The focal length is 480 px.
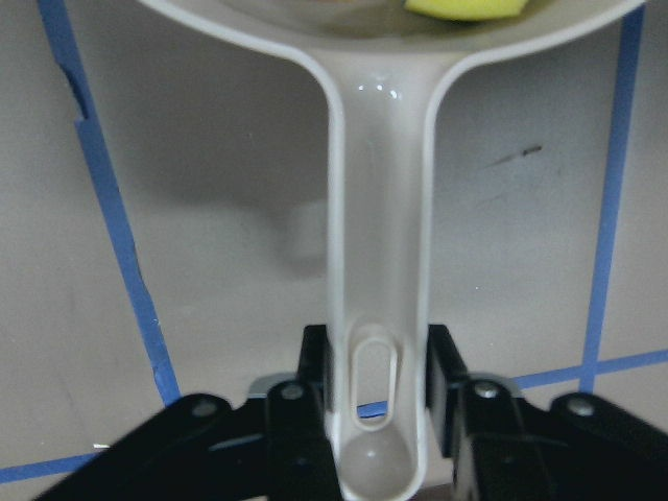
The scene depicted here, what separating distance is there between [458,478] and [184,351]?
0.569 feet

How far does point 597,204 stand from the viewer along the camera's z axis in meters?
0.246

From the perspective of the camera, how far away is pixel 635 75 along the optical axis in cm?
22.7

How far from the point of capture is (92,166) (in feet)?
0.676

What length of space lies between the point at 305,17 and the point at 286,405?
0.139 metres

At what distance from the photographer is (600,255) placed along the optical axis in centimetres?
25.5

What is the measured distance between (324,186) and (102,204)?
0.321 feet

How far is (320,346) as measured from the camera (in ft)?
0.447

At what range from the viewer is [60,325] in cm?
22.6

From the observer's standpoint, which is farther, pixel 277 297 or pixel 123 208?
pixel 277 297

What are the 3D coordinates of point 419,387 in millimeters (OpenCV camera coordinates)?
(25, 43, 149)

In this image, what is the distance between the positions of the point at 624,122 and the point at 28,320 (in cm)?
29.8

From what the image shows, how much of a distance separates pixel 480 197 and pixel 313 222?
0.270 feet

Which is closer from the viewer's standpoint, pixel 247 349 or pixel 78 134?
pixel 78 134

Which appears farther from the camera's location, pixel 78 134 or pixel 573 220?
pixel 573 220

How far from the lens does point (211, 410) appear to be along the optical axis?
10.0 centimetres

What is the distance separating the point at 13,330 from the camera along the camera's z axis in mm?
224

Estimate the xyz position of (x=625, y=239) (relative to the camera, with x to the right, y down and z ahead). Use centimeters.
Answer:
(15.1, -0.5, 25.4)

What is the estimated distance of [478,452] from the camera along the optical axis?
0.280 ft

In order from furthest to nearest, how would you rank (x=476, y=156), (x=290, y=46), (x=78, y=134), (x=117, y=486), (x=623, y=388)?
(x=623, y=388), (x=476, y=156), (x=78, y=134), (x=290, y=46), (x=117, y=486)

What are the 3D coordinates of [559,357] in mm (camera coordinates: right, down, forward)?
(125, 61, 273)

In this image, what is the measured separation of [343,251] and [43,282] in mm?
150

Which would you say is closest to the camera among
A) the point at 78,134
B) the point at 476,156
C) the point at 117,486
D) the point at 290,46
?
the point at 117,486
